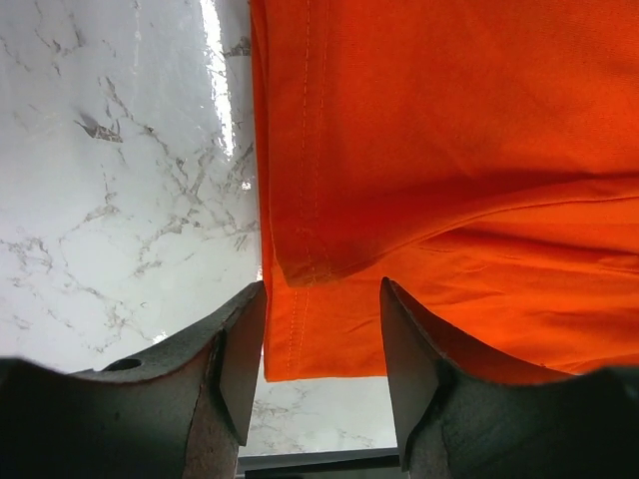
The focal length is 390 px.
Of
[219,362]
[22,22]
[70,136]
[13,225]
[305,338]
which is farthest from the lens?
[305,338]

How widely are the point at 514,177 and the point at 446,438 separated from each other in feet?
0.41

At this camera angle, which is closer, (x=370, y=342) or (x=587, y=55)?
(x=587, y=55)

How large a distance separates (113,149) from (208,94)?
44 millimetres

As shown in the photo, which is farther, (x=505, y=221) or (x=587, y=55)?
(x=505, y=221)

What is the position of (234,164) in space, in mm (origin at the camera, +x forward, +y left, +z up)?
(156, 36, 31)

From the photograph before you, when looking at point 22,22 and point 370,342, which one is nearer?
point 22,22

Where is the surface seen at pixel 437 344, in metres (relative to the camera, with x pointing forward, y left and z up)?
(0.087, -0.025, -0.023)

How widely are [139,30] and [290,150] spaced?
0.06m

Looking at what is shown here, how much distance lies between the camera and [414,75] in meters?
0.14

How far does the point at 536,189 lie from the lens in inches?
6.44

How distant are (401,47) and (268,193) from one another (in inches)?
2.85

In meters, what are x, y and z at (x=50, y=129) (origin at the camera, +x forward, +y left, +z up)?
(0.142, 0.101, 0.041)

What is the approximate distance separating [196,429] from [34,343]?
7.92 inches

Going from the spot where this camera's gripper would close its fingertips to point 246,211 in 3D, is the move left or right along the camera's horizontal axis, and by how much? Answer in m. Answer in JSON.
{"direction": "left", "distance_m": 0.033}

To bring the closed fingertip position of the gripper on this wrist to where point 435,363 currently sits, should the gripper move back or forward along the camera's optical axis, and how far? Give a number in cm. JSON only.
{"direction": "back", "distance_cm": 7.3}

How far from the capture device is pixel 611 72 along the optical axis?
0.14 metres

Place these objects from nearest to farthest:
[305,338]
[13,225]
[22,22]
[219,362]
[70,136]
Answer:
[219,362]
[22,22]
[70,136]
[13,225]
[305,338]

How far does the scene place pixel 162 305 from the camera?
0.667ft

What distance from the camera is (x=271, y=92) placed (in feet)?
0.44

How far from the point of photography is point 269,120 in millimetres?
140

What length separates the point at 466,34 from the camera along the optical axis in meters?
0.13

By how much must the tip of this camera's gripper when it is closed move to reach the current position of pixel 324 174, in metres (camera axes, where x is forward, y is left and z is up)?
(0.005, -0.002, 0.045)

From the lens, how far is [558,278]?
203 mm

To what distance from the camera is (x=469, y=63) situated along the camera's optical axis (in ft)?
0.44

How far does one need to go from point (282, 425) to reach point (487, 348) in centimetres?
24.5

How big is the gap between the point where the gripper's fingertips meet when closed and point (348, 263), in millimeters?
17
